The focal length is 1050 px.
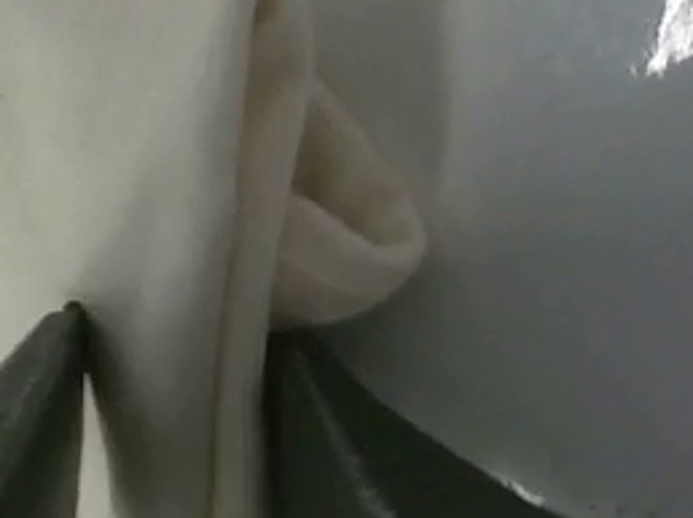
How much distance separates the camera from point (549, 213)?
0.387ft

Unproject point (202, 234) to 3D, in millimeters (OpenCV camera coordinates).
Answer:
(-17, -3, 125)

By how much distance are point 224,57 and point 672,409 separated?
61 mm

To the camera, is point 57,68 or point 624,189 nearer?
point 624,189

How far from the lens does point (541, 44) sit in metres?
0.11

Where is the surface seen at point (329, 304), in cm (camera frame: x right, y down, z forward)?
(-0.3, 0.5, 13.1)

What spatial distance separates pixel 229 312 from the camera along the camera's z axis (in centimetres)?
12.7

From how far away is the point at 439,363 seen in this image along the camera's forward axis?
136 millimetres

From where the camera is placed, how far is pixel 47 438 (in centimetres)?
9.6

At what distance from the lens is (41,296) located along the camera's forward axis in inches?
6.23

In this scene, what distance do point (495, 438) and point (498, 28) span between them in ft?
0.17

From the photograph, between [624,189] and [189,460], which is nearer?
[624,189]

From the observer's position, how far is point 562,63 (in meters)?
0.11

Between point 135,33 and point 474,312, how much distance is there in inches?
2.11

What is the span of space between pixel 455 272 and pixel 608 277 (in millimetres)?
19

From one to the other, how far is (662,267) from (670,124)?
0.049 ft

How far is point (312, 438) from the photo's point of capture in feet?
0.33

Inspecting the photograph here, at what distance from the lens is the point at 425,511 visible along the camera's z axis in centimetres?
8.3

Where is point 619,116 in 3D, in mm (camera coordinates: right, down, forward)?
(27, -14, 109)
